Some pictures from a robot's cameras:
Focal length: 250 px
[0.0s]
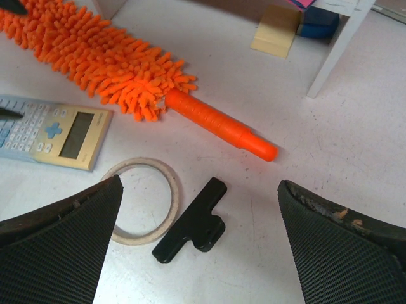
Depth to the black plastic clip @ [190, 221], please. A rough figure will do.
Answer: about 252mm
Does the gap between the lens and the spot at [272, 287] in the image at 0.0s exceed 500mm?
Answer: no
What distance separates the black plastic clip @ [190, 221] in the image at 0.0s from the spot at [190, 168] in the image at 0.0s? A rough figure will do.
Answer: about 60mm
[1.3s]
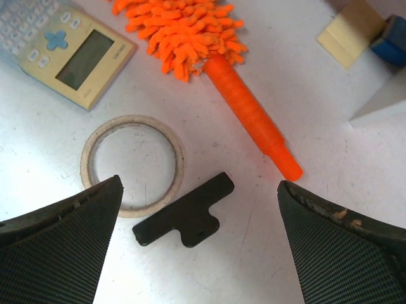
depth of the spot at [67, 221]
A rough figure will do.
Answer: about 90mm
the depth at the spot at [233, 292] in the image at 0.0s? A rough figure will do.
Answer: about 234mm
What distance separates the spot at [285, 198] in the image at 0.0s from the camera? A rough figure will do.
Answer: about 139mm
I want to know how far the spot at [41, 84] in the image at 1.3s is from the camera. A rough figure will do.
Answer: about 234mm
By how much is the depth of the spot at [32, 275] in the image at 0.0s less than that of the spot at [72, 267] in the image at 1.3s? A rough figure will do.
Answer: 21mm
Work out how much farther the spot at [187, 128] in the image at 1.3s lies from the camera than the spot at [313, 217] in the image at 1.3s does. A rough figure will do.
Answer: about 146mm
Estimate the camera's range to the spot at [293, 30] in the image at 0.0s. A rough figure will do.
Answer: about 342mm
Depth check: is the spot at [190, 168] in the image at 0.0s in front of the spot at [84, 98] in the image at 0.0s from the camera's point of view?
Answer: yes
